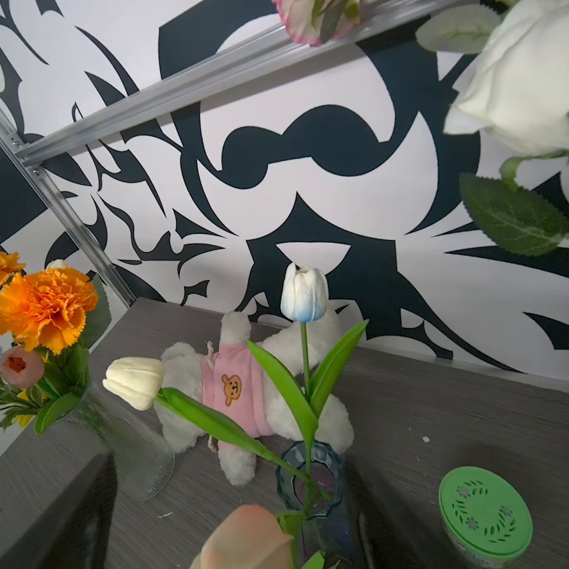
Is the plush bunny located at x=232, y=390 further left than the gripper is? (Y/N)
Y

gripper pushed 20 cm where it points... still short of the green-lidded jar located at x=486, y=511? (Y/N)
N

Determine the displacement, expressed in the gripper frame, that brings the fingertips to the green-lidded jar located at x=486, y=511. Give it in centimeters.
right by 21.8 cm, then down by 20.8 cm, then forward by 11.0 cm

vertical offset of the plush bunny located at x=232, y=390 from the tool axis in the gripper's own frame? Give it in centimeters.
down by 22.9 cm

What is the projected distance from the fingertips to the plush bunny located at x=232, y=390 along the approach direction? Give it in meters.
0.273 m

